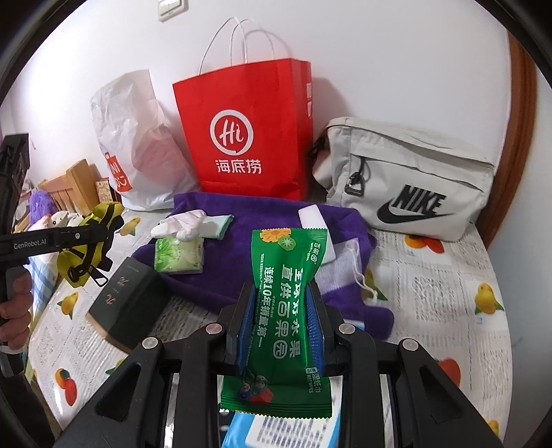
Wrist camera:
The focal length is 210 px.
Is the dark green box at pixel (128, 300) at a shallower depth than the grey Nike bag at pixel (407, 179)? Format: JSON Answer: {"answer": true}
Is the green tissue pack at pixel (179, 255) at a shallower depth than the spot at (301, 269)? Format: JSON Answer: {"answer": false}
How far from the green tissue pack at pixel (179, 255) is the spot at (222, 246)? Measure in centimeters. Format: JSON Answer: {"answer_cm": 7.6}
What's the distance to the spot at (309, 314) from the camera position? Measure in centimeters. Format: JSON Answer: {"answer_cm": 10.1}
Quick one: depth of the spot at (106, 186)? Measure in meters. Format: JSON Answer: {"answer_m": 0.652}
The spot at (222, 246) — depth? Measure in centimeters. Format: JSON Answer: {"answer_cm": 34.2}
